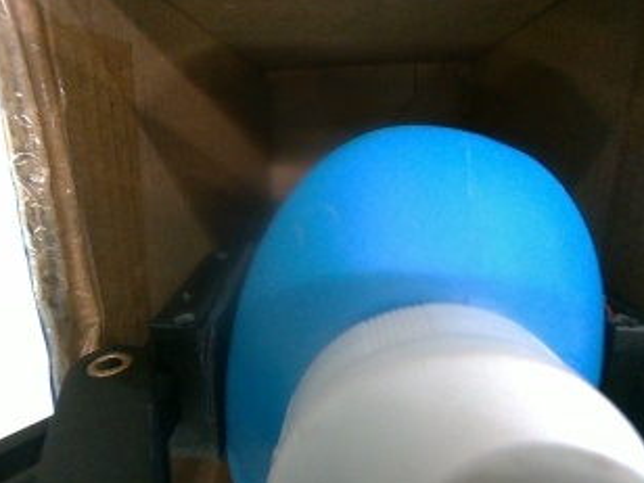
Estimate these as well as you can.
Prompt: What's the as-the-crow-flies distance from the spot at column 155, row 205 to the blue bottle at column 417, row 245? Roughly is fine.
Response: 6 centimetres.

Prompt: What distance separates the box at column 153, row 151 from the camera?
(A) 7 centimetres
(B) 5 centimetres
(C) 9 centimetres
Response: C

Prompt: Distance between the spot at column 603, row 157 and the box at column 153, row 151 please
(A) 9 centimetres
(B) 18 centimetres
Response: A

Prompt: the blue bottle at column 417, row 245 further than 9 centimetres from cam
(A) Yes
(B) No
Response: B

